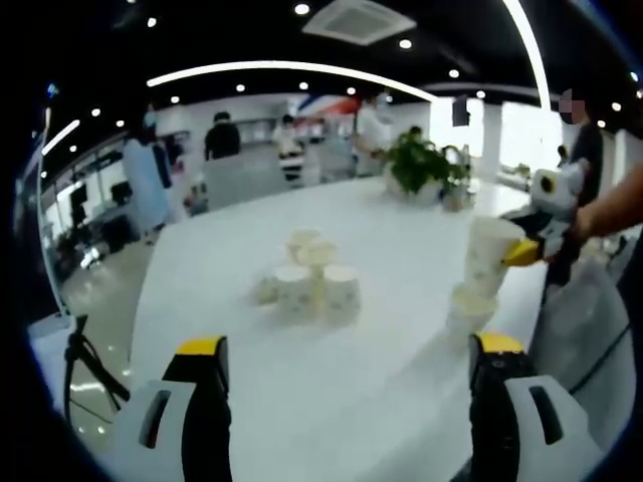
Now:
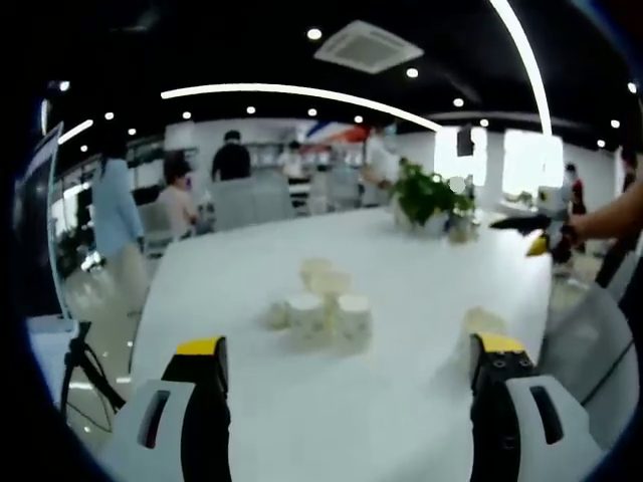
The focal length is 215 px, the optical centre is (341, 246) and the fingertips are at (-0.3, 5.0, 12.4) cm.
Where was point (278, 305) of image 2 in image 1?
[267, 280]
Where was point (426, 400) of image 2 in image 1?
[415, 376]
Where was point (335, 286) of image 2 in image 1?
[322, 257]
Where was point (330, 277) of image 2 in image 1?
[317, 249]
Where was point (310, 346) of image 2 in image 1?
[299, 319]
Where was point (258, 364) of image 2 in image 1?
[250, 342]
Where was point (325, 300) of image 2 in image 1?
[312, 272]
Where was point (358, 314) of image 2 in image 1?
[345, 284]
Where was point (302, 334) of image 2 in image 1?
[291, 307]
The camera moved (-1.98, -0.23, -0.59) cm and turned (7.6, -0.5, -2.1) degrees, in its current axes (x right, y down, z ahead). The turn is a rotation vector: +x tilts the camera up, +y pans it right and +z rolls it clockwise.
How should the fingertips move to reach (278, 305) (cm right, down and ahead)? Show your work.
Same point in image 1: (267, 280)
Lens distortion: small
With the camera's turn undone = (267, 280) rotated by (-7.6, 0.5, 2.1) degrees = (265, 307)
Shift in x = 265 − 278 = -13 px
Pixels from centre = 265 − 341 = -76 px
Depth = (focal length × move right − pixels from centre × move ahead) ÷ shift = (215 × (-1.98) − (-76) × (-0.59)) ÷ (-13) = (-425.7 − 44.84) ÷ (-13) = -470.54 ÷ (-13) = 36.2 cm
Right of the camera ≈ -11.2 cm
Down from the camera ≈ 10.5 cm
Offset = (right, down, depth) − fingertips = (-11.2, 10.5, 36.2) − (-0.3, 5.0, 12.4) = (-10.9, 5.5, 23.8) cm
Is that point where the fingertips would close? no
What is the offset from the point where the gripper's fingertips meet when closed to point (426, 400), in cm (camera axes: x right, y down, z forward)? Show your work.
Same point in image 1: (415, 376)
Lens distortion: too large to triangulate
Estimated depth ≈ 21.3 cm
Right of the camera ≈ 11.3 cm
Down from the camera ≈ 20.3 cm
Offset = (right, down, depth) − fingertips = (11.3, 20.3, 21.3) − (-0.3, 5.0, 12.4) = (11.6, 15.3, 8.9) cm
Is that point where the fingertips would close? no
